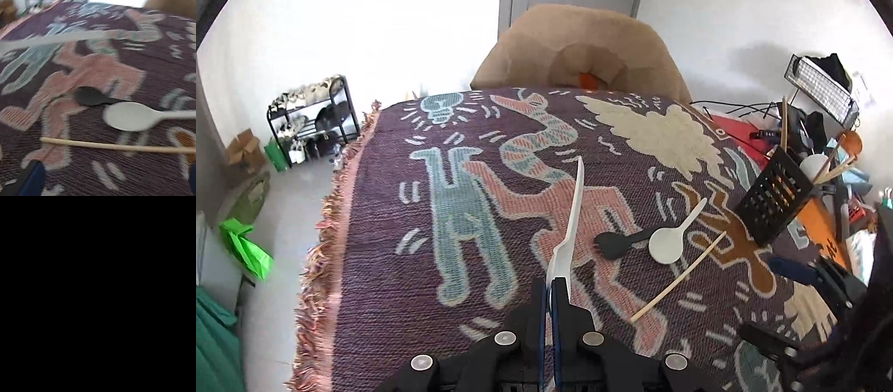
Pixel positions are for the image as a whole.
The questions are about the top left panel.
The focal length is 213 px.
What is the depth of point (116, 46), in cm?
35.3
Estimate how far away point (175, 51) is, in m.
0.34
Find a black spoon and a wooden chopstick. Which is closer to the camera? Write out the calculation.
Black spoon: at (90, 97), depth ≈ 25.3 cm
Wooden chopstick: at (134, 148), depth ≈ 19.7 cm
Comparison: 19.7 < 25.3
Answer: wooden chopstick
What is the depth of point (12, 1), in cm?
224.9
